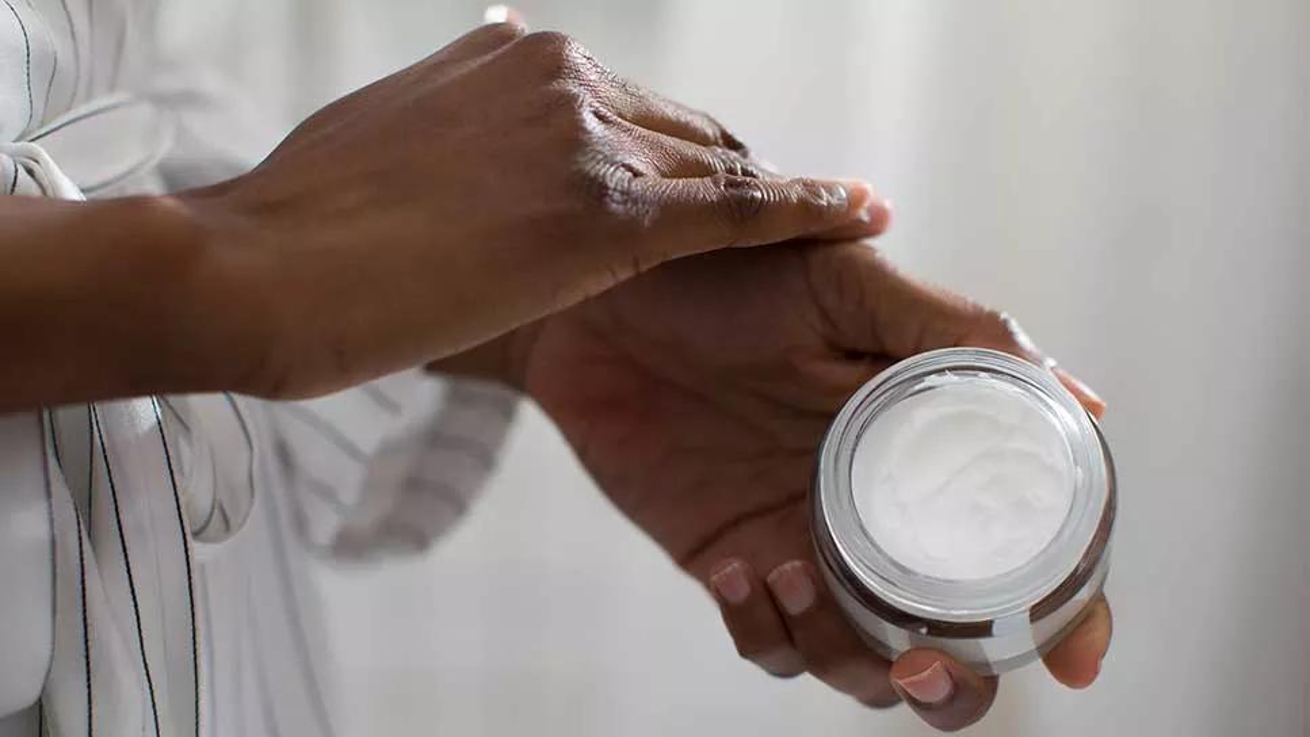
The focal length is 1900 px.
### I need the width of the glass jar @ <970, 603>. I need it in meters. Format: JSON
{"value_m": 0.066}

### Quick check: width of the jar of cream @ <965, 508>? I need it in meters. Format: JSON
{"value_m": 0.067}

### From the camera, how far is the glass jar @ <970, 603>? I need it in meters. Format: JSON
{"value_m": 0.408}

